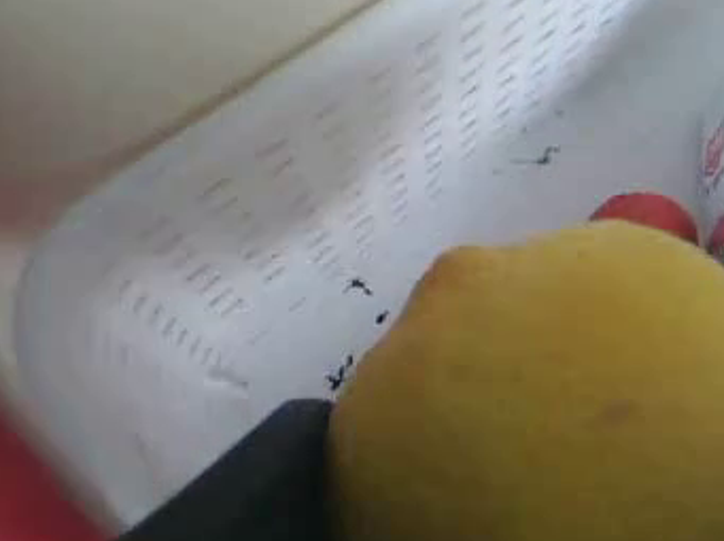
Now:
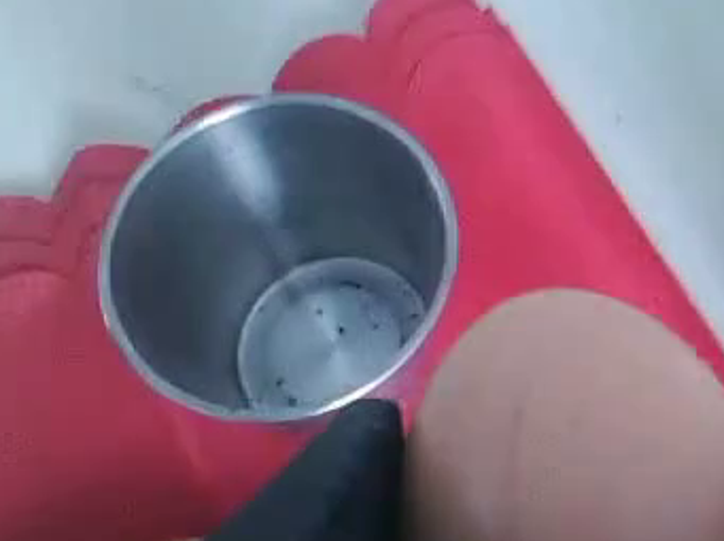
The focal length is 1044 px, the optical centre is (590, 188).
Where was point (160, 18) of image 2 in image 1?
out of view
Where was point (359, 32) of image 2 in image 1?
out of view
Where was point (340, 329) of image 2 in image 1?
out of view
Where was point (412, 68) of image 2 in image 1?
out of view
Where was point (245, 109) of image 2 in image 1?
out of view
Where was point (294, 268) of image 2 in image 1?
out of view
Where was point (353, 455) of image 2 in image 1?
on the gripper
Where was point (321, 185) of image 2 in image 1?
out of view
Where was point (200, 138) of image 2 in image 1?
out of view
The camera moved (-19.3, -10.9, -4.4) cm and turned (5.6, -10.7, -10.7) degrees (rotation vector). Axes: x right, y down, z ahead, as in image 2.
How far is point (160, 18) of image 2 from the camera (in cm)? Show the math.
Same point in image 1: out of view, so can't triangulate
Depth by eye ≈ 35.8 cm
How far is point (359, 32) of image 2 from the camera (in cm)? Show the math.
Same point in image 1: out of view, so can't triangulate
Depth by eye ≈ 35.6 cm
